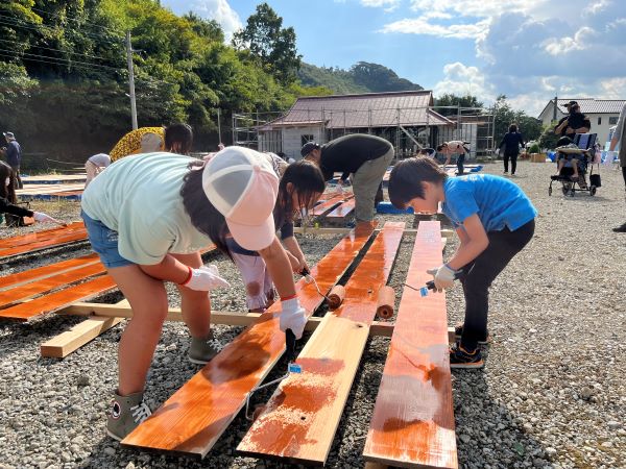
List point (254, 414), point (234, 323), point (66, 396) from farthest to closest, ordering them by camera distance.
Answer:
1. point (234, 323)
2. point (66, 396)
3. point (254, 414)

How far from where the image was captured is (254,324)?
299 cm

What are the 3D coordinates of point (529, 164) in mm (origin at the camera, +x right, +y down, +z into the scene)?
(12657, -4117, 27719)

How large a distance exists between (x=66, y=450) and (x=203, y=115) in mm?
39516

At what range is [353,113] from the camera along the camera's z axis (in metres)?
29.5

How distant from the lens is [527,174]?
18.1m

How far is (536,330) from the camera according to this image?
3.32m

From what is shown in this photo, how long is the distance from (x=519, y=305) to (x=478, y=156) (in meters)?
31.3

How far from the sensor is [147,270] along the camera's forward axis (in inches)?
82.1

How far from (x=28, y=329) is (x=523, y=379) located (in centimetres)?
334

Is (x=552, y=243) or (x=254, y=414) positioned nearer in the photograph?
(x=254, y=414)

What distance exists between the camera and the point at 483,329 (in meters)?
2.82

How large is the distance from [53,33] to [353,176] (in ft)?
100

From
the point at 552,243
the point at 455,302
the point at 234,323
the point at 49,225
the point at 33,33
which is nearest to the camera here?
the point at 234,323

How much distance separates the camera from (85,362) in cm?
297

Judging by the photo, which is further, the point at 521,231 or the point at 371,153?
the point at 371,153

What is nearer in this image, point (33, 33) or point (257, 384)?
point (257, 384)

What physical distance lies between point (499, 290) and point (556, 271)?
100cm

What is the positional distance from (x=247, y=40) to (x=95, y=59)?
138 ft

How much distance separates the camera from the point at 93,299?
4.17m

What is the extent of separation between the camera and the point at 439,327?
2795 mm

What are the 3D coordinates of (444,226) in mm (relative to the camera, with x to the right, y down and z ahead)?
(2218, -132, 7969)

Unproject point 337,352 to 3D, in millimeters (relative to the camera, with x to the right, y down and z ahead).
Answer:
(131, 634, 2539)
